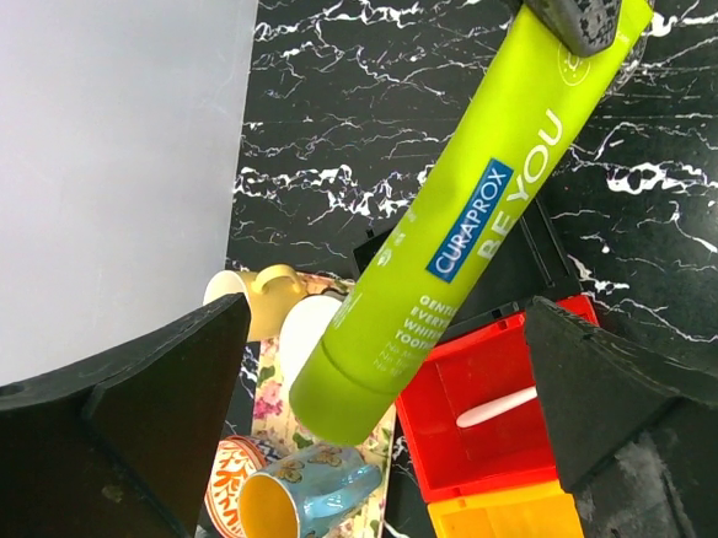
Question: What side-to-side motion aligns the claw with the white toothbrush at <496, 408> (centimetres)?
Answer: right: 9.6 cm

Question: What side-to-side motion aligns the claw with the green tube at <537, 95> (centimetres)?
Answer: right: 3.7 cm

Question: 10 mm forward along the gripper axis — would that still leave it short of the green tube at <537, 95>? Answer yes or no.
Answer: yes

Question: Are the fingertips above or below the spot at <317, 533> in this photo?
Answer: above

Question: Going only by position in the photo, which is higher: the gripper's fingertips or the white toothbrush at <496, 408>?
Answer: the gripper's fingertips

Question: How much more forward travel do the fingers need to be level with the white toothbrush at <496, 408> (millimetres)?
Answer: 86 mm

